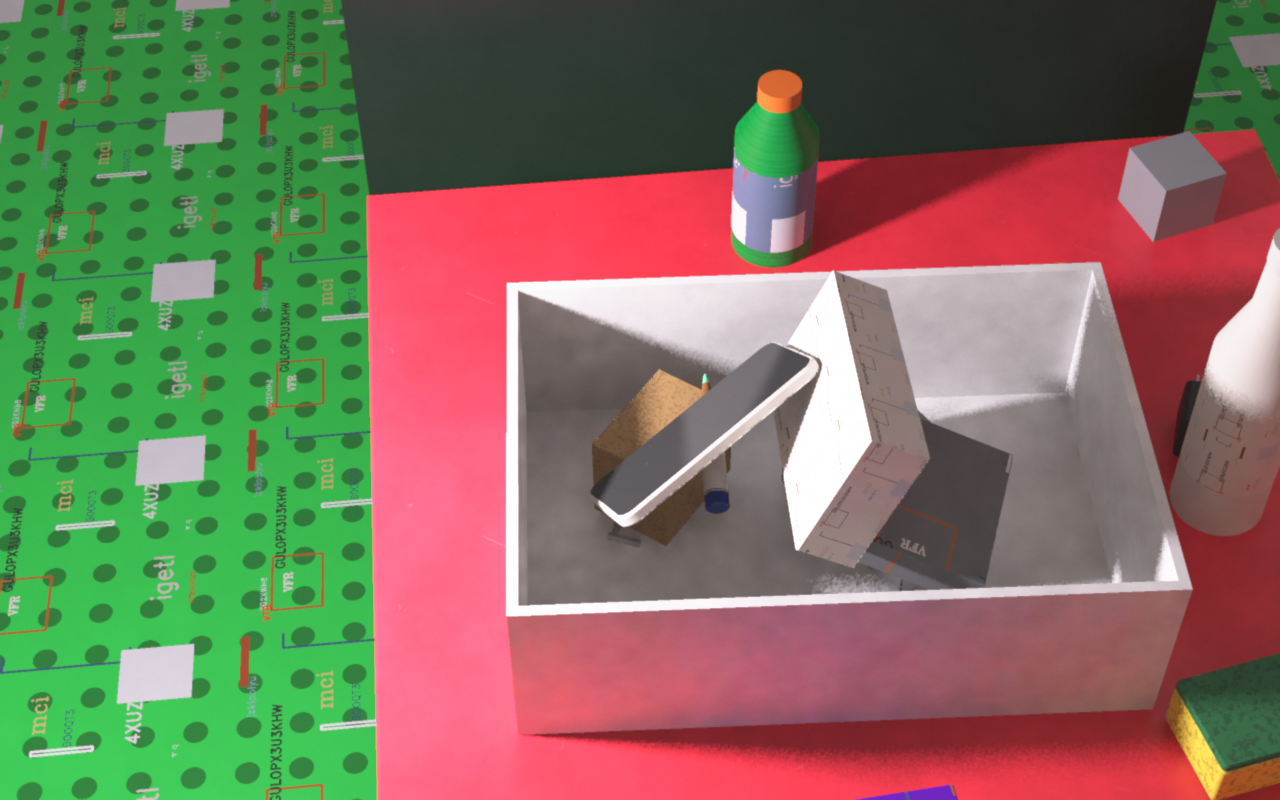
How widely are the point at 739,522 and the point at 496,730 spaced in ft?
0.706

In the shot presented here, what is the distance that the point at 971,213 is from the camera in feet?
4.885

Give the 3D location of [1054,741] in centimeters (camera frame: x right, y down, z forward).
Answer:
(24.5, 20.2, 118.3)

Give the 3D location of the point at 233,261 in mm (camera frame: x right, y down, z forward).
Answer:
(-489, -167, 2406)

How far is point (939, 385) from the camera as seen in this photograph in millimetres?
1354

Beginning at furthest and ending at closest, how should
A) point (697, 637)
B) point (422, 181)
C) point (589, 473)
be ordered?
point (422, 181)
point (589, 473)
point (697, 637)

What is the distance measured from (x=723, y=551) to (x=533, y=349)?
7.17 inches

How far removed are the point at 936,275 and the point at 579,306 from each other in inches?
9.01

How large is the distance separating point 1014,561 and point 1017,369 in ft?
0.478

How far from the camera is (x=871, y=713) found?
1.188 meters

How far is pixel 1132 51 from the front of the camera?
1670mm

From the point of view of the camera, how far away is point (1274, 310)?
45.47 inches

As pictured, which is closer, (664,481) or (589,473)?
(664,481)

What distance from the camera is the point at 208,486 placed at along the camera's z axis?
2.172 metres

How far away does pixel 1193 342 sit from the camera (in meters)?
1.399

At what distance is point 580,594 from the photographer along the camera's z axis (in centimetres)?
125.4

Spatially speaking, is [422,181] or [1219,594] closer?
[1219,594]
